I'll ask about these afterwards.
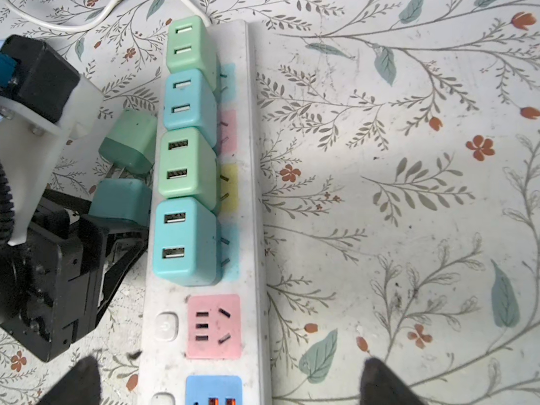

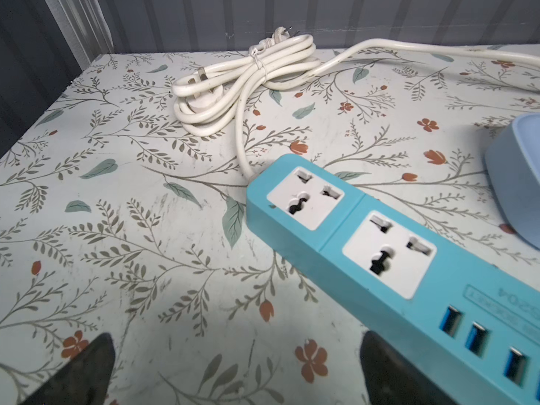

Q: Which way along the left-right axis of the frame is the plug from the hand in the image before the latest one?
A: Left
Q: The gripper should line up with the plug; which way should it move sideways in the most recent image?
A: Right
